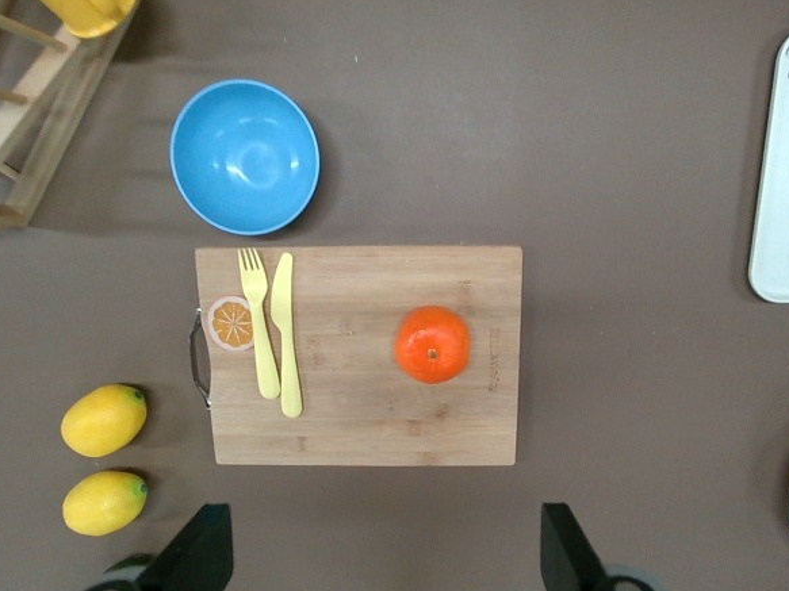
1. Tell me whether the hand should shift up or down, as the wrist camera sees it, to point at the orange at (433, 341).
up
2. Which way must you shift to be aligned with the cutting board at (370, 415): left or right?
left
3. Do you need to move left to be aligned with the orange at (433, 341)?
no
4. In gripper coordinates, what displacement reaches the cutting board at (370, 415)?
0.045 m left / 0.079 m down / 0.393 m forward
